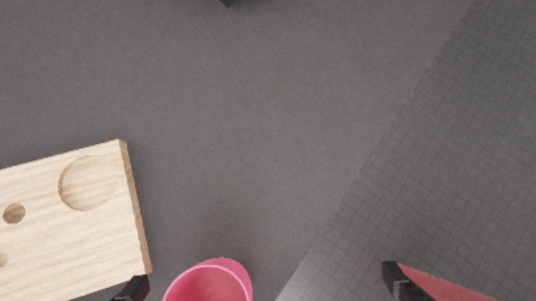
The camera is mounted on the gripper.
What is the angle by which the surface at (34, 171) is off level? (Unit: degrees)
0

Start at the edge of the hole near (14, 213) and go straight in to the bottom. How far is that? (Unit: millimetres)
8

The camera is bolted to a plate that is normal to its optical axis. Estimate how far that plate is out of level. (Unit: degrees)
14

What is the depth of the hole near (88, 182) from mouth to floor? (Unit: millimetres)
5

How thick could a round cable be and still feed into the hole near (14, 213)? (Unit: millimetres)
16

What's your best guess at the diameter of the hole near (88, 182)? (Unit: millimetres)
45

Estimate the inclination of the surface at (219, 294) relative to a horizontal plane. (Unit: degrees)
0

